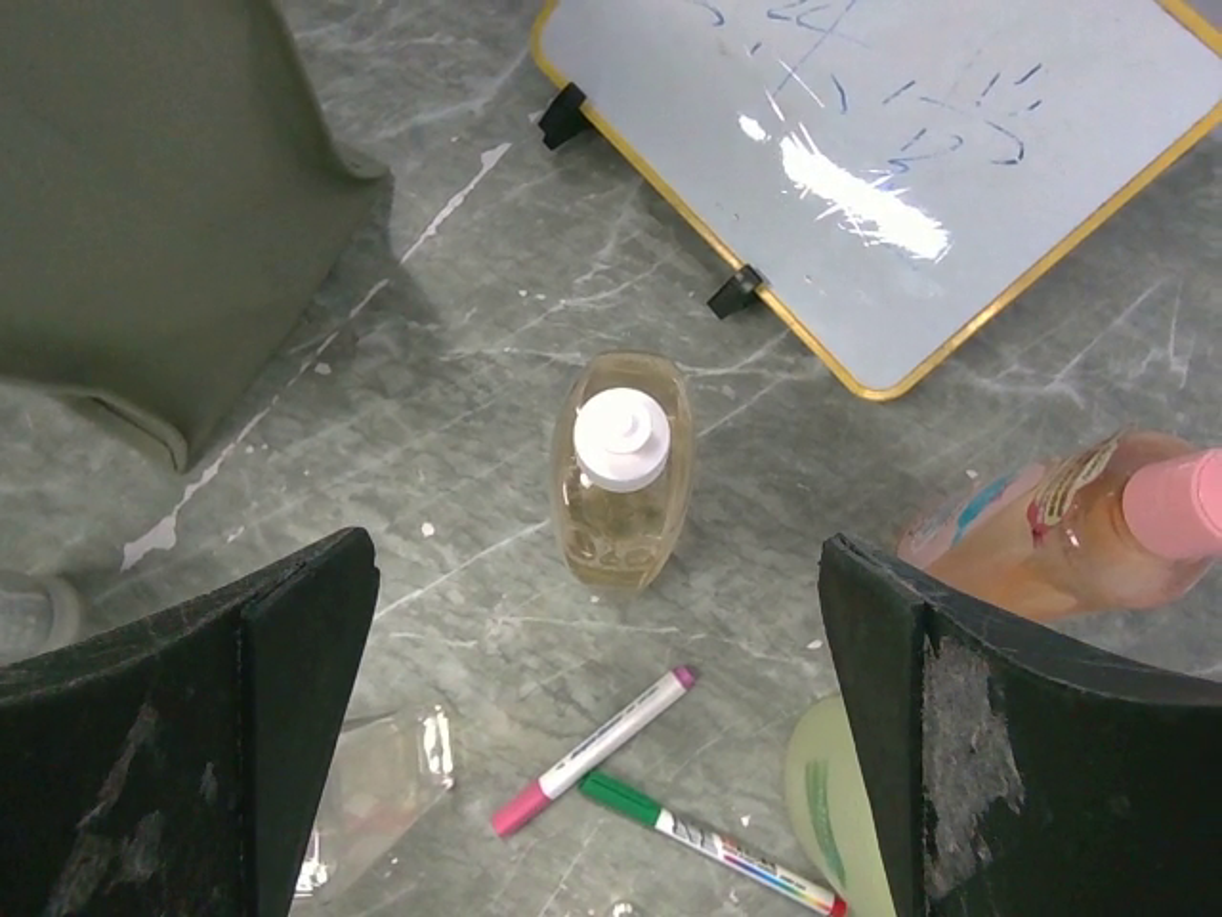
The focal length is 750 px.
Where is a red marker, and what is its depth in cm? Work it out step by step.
Pixel: (594, 751)
Opposite edges: (495, 831), (692, 671)
Apparent span = sqrt((692 - 495)^2 + (831 - 671)^2) = 254 px
Actual span: about 12.4 cm
Distance from the camera = focal length * actual span / apparent span = 750 * 12.4 / 254 = 36.6 cm
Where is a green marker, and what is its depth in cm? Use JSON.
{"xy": [707, 841], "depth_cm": 36.5}
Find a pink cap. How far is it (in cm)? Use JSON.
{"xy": [1177, 507], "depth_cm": 21.4}
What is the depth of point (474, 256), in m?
0.44
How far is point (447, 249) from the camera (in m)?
0.44
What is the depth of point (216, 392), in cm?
40.2
